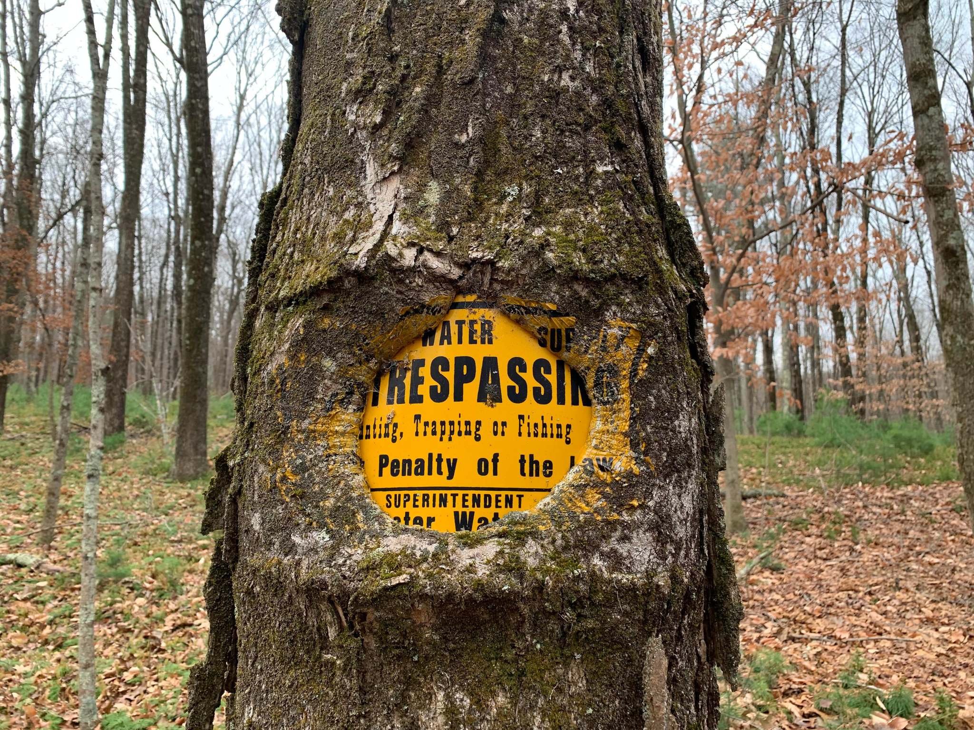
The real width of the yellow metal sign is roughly 23.0 centimetres.
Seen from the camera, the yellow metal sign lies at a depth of 65.5 centimetres.
